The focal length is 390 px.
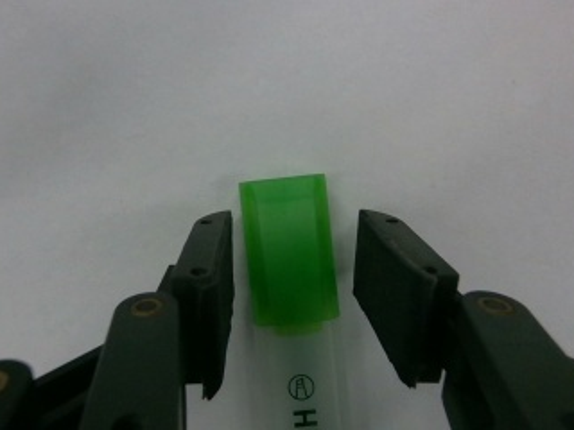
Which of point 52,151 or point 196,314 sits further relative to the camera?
point 52,151

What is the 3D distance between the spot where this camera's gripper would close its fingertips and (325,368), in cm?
4.1

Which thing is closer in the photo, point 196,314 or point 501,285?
point 196,314

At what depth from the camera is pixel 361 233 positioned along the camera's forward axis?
9.4 cm

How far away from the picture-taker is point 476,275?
0.406ft

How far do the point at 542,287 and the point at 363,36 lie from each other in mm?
95

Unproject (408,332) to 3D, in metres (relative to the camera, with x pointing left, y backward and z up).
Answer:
(-0.023, -0.075, -0.022)

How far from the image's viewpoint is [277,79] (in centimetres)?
11.7

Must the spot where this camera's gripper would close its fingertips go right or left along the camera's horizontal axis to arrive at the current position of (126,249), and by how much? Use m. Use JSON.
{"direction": "left", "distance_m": 0.052}

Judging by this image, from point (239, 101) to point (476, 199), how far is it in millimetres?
78

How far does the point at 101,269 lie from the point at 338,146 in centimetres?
8.2

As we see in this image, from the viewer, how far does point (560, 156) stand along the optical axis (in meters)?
0.124

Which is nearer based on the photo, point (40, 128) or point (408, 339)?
point (408, 339)

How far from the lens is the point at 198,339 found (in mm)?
70

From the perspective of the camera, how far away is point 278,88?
4.60 inches

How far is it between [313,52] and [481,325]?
8.9 cm

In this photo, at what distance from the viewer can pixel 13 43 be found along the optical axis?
11.0 cm

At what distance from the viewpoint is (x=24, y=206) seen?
113mm

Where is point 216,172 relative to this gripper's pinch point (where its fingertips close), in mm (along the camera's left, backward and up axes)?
(25, -4, 19)

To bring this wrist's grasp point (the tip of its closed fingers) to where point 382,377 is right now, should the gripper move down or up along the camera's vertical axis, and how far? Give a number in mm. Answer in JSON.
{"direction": "down", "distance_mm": 44}

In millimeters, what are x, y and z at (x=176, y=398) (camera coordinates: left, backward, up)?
(14, -49, -24)

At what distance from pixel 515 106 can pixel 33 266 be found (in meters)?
0.155

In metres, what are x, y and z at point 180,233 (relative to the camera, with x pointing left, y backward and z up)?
(0.033, -0.117, -0.006)

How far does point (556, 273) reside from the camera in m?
0.125
